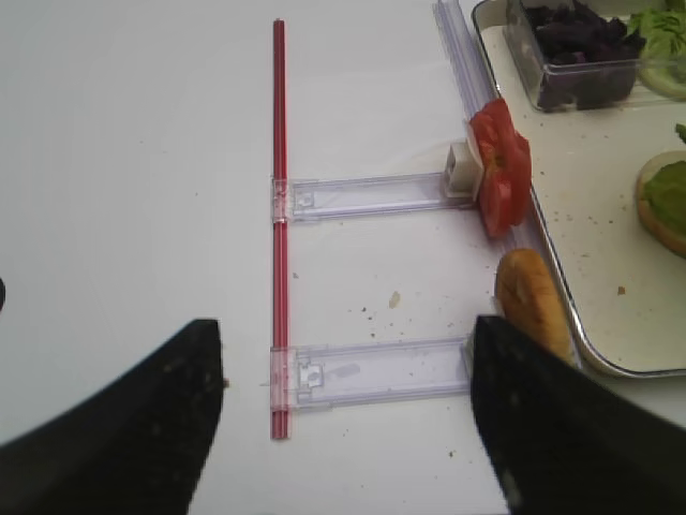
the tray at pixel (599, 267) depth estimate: 342 mm
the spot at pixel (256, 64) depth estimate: 448 mm
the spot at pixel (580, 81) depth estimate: 389 mm
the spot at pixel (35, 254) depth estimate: 355 mm
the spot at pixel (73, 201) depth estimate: 378 mm
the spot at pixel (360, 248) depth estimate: 356 mm
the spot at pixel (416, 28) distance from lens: 473 mm
